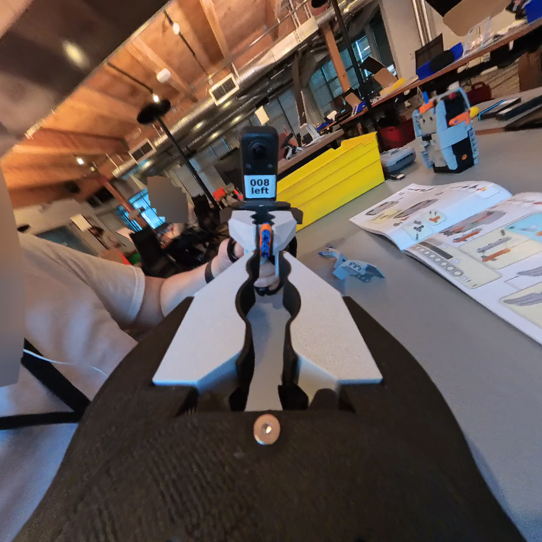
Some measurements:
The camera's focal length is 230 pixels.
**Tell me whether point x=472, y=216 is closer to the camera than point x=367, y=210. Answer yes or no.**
Yes.

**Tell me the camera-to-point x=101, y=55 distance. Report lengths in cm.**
216.4 centimeters.

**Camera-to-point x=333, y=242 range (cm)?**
39.7 centimeters.

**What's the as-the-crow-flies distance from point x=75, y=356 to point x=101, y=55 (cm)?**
318.8 centimeters.

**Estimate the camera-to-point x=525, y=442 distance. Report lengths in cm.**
10.9 centimeters.

